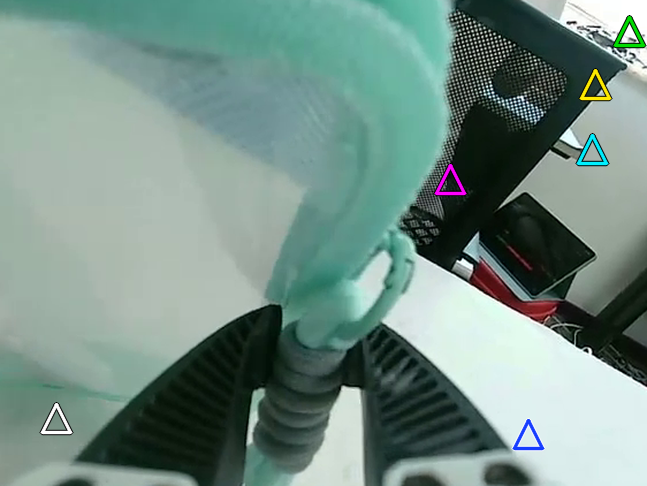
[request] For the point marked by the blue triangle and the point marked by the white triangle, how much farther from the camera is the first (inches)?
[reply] 5.0 in
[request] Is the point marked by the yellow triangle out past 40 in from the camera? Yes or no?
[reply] no
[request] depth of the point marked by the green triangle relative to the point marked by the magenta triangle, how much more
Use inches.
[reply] 51.4 in
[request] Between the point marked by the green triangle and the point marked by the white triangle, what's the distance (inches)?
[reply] 92.5 in
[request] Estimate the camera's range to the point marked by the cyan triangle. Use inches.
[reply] 80.7 in
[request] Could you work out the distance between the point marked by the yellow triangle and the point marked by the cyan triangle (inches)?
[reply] 67.0 in
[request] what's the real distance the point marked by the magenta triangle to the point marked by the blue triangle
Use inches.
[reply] 15.1 in
